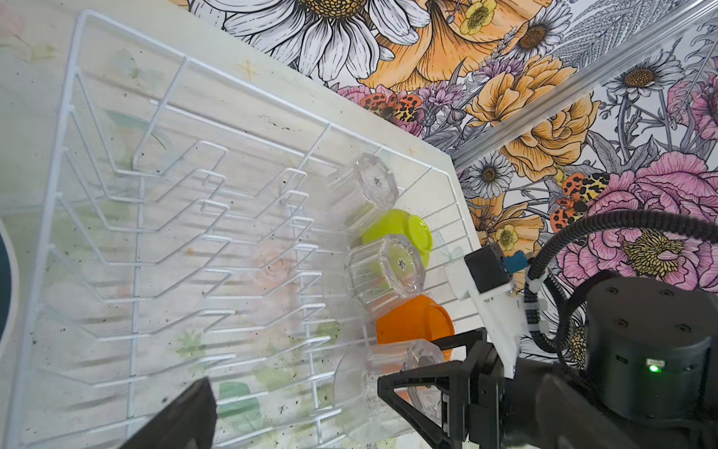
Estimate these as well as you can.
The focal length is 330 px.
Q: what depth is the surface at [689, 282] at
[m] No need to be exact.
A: 0.57
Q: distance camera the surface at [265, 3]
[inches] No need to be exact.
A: 18
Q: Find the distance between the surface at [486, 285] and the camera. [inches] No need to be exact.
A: 10
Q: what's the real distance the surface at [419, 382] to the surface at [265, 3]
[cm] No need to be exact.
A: 49
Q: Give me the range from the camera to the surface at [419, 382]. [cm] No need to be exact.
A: 26
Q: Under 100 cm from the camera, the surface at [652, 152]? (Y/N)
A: Y.
